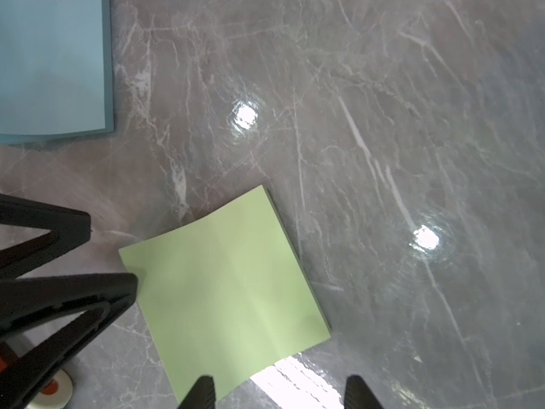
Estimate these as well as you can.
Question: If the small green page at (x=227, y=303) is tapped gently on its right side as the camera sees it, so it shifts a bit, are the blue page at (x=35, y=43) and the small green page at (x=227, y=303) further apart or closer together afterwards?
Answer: closer together

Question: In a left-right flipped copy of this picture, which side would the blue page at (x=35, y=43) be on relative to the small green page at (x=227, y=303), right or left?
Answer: right

